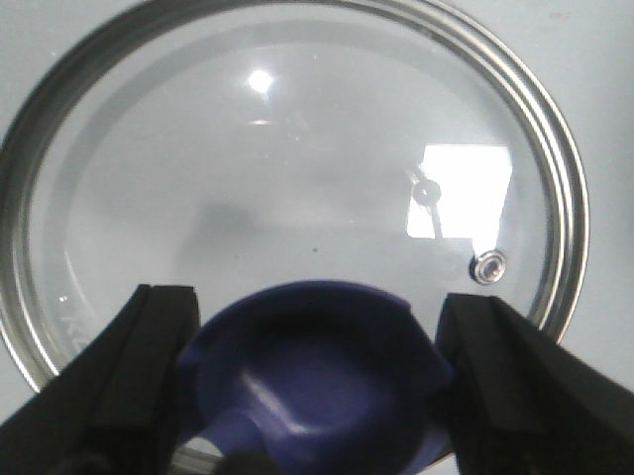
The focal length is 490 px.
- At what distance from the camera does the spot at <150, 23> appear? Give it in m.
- 0.12 m
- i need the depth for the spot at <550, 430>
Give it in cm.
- 8 cm
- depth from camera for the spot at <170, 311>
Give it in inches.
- 4 in
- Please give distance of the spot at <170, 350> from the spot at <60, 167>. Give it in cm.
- 7 cm
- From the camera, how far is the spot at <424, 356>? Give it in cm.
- 10 cm
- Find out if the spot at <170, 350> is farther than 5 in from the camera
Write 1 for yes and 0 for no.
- 0
